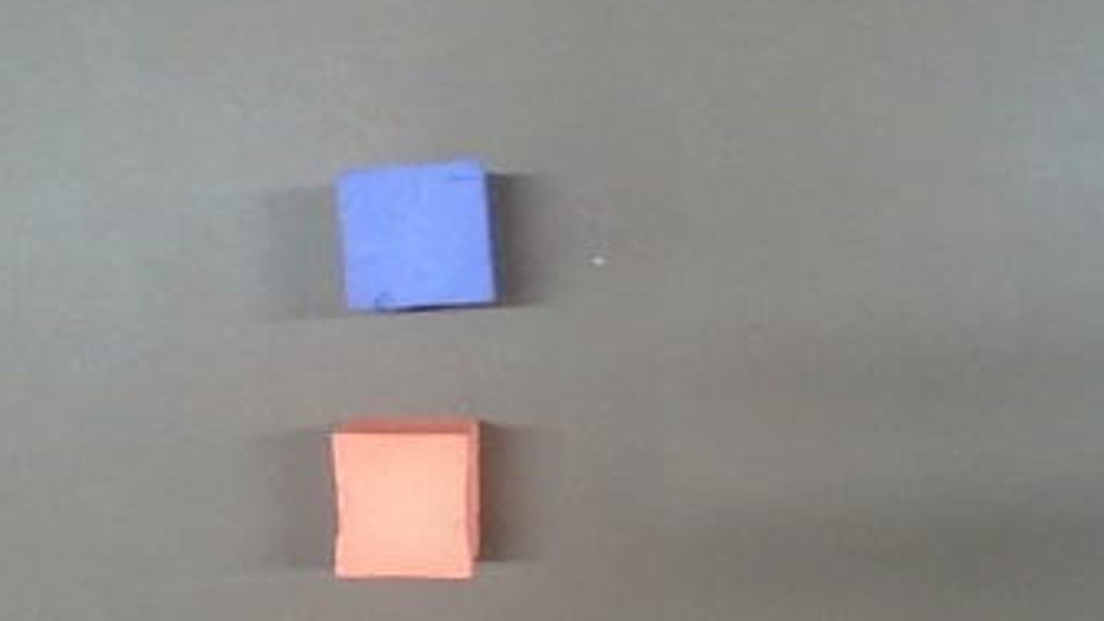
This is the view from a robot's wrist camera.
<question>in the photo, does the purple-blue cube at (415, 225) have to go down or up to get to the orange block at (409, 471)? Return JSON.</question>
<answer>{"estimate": "down"}</answer>
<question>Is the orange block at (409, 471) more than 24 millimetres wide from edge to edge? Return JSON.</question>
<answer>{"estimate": true}</answer>
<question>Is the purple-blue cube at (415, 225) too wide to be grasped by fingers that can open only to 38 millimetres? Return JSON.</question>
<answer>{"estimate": true}</answer>
